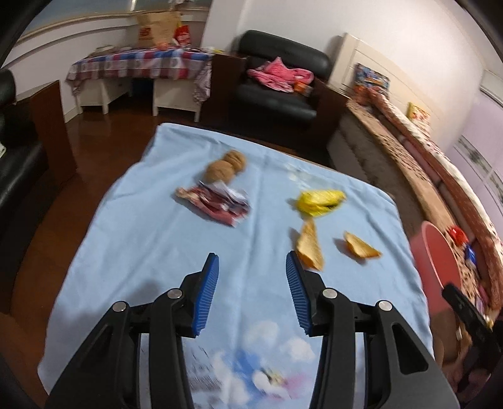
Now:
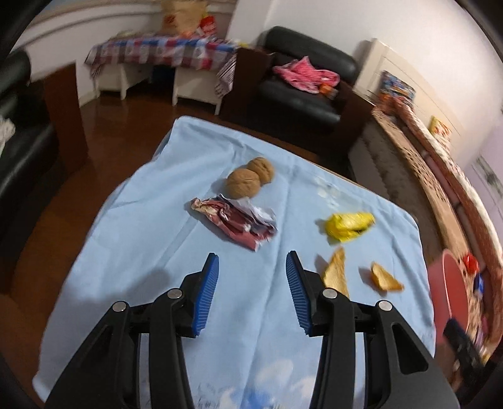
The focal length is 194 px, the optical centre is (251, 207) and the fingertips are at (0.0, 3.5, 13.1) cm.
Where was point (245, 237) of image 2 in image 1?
[224, 215]
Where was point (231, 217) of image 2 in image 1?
[211, 200]
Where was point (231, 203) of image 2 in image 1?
[209, 188]
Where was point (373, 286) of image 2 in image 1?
[350, 254]
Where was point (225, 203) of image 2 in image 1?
[205, 189]
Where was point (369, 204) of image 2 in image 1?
[340, 184]
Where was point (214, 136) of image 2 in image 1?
[193, 137]
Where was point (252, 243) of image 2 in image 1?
[231, 220]
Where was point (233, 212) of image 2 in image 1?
[213, 196]
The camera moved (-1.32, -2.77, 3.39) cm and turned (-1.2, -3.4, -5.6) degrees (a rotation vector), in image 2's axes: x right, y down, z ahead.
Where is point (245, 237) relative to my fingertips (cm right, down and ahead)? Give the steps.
In image 1: (224, 215)
Lens distortion: small
Corrected for the turn = (224, 215) rotated by (1.2, 3.4, 5.6) degrees = (235, 209)
Disparity in y = 209 - 237 = -28 px
Pixels from centre = 209 - 207 = 2 px
Depth = (focal length * move down - pixels from centre * move ahead) / disparity = (194 * (-2.77) - 2 * 3.39) / (-28) = (-537.38 - 6.78) / (-28) = -544.16 / (-28) = 19.4 cm
Right of the camera = (x - centre x) * depth / focal length = (245 - 251) * 19.4 / 194 = -0.6 cm
Down from the camera = (y - centre y) * depth / focal length = (237 - 207) * 19.4 / 194 = 3.0 cm
Offset = (right, down, depth) - fingertips = (-0.6, 3.0, 19.4) - (0.0, 3.5, 13.1) = (-0.6, -0.5, 6.3) cm
Would closing now pinch that exact spot? no
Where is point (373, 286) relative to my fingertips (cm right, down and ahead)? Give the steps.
In image 1: (350, 254)
Lens distortion: too large to triangulate
Depth by eye ~ 20.8 cm
Right of the camera ~ 16.4 cm
Down from the camera ~ 10.6 cm
Offset = (right, down, depth) - fingertips = (16.4, 10.6, 20.8) - (0.0, 3.5, 13.1) = (16.4, 7.1, 7.7) cm
Would closing now pinch that exact spot? no
